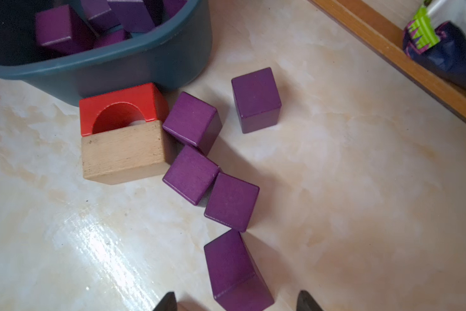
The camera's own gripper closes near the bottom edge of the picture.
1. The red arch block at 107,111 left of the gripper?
Yes
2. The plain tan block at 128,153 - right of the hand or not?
No
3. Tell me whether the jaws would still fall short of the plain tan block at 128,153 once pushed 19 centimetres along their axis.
No
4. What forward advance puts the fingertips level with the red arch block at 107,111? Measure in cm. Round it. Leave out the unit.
10
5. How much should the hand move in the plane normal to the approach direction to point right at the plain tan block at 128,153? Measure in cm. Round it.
7 left, then 4 up
